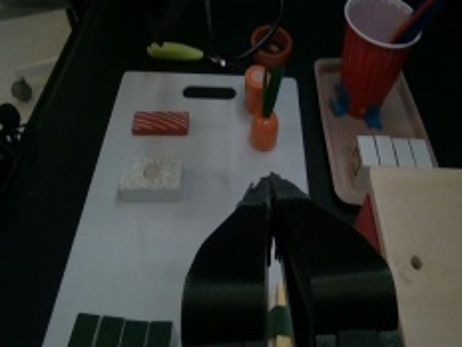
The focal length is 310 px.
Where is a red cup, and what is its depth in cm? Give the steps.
Position in the image: (371, 66)
Endpoints: (344, 53), (407, 57)
Size in pixels = √((407 - 344)² + (57 - 53)²) = 63 px
Real size ≈ 8.0 cm
Distance = focal length × real size / size in pixels = 310 × 8.0 / 63 = 39.4 cm
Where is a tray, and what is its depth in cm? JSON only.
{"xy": [401, 116], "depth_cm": 48.5}
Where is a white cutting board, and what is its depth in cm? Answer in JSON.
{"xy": [126, 258], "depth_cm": 34.0}
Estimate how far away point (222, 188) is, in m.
0.396
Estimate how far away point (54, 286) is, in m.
0.320
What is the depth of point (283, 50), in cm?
52.9
